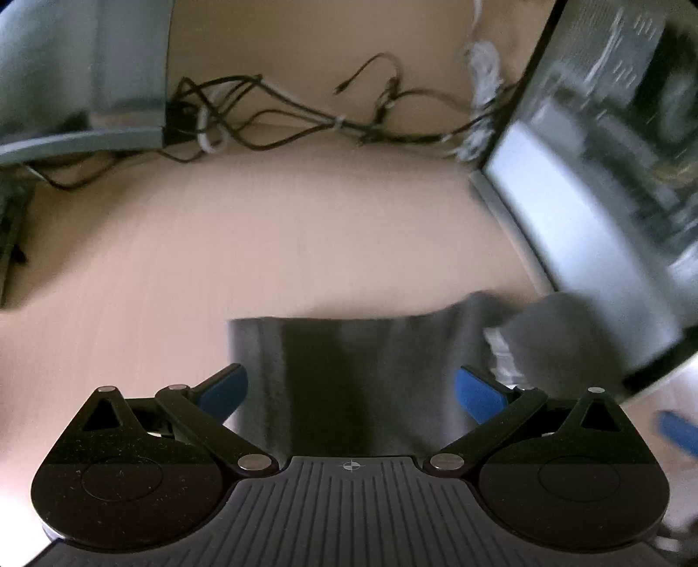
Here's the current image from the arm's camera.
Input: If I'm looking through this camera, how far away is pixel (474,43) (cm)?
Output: About 32.6 centimetres
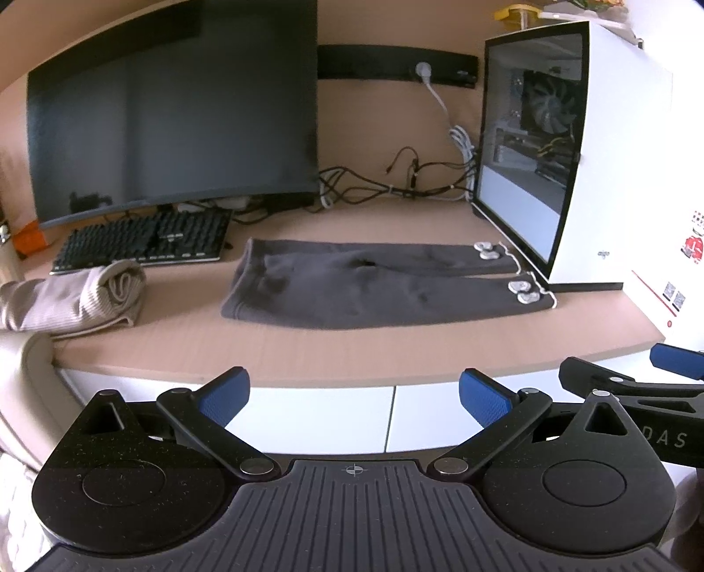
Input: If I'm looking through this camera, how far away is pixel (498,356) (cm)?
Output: About 35.8 centimetres
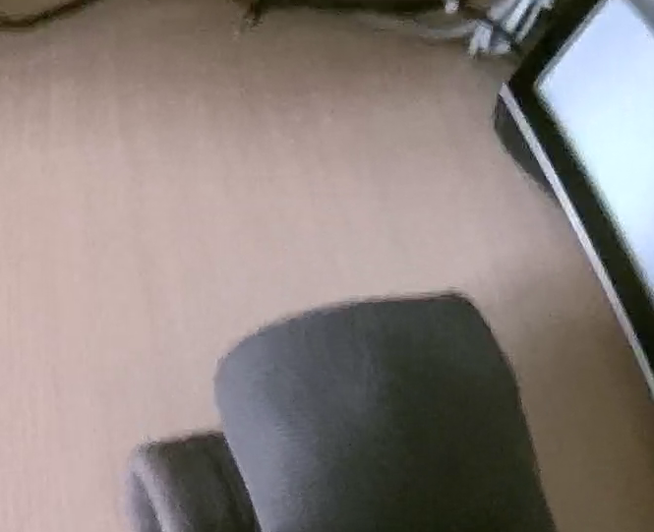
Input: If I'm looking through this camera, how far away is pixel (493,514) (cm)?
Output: About 14.0 centimetres
